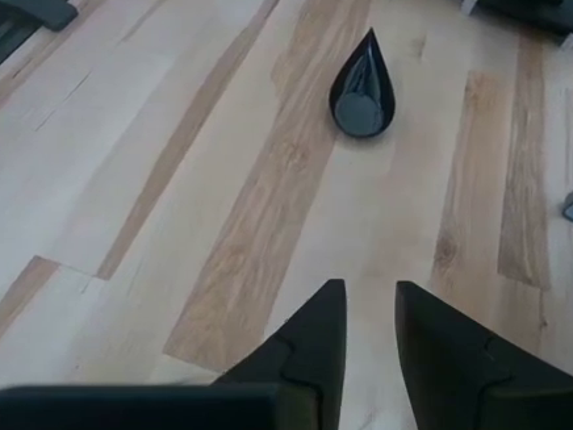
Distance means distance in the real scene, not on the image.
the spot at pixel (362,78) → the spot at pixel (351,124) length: 4cm.
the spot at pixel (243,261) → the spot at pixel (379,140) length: 14cm.
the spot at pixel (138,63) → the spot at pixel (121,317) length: 19cm.
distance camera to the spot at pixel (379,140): 32cm.
